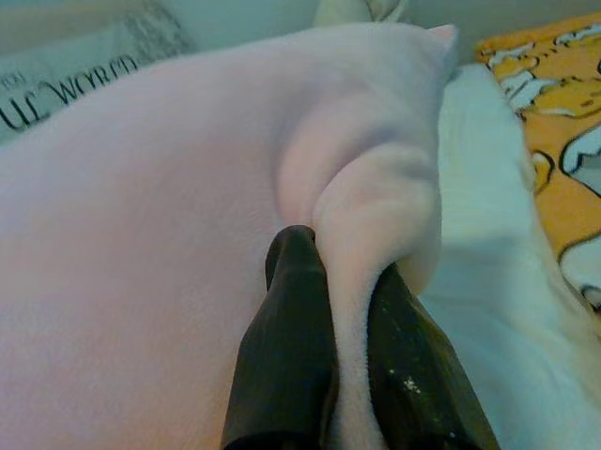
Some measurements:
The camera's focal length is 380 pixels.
Input: What depth would a depth sensor at the camera report for pixel (315, 332)? No need to be exact.
Output: 6 centimeters, roughly.
Input: Work out how far pixel (109, 47) is from the camera's viewpoint. No need to be exact.
Output: Its depth is about 96 centimeters.
Input: Compared with pixel (106, 413), is pixel (391, 192) closer to the camera? True or false?
Output: false
Input: Let me know the depth of pixel (138, 321). No need to be exact.
Output: The depth is 8 centimeters.
Input: At what distance from the camera does pixel (162, 96) appear? No need to be exact.
Output: Depth: 13 centimeters.
Input: Give me the range from the camera to pixel (375, 81). No need to be exact.
Output: Roughly 15 centimeters from the viewpoint.
Input: Pixel (375, 81) to pixel (106, 413), how far? No need to be exact.
Output: About 13 centimeters apart.
